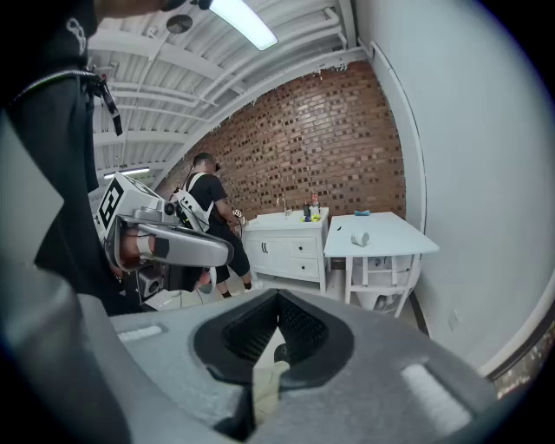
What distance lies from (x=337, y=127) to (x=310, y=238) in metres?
1.222

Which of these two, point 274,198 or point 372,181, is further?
point 274,198

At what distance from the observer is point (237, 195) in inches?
80.24

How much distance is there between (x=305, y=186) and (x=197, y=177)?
1150 millimetres

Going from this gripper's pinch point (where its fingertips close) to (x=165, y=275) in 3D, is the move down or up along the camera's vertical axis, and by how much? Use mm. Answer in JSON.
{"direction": "down", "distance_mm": 22}

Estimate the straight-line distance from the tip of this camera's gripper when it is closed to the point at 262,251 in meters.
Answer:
1.404

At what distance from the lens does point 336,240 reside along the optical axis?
756 millimetres

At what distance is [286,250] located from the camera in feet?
4.312

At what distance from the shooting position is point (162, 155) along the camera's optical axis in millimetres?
2832

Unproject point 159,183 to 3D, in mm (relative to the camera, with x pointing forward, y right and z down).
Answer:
(3705, -4349, -1426)

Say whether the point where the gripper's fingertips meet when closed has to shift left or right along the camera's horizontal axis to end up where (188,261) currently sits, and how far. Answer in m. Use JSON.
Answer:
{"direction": "left", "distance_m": 0.081}

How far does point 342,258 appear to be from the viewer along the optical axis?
5.039ft

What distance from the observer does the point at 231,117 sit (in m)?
1.701

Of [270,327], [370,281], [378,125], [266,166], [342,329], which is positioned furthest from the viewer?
[266,166]

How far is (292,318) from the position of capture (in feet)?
0.276

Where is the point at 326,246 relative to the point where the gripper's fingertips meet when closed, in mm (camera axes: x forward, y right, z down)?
(605, 278, 84)

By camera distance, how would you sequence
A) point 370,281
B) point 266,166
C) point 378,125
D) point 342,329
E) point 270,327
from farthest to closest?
point 266,166, point 378,125, point 370,281, point 270,327, point 342,329

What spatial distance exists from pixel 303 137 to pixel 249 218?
139.1cm

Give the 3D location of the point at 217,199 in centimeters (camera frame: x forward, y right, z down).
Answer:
(104.7, -52.0, -19.2)

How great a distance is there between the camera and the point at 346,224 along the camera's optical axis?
100.1cm

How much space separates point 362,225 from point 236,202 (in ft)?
5.958

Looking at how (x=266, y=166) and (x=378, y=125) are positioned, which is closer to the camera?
(x=378, y=125)

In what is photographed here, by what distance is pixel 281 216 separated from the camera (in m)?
1.673

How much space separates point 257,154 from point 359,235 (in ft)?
5.352

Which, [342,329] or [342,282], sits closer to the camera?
[342,329]

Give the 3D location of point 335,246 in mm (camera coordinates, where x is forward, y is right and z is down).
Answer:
(691, 315, 135)

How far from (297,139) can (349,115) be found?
640mm
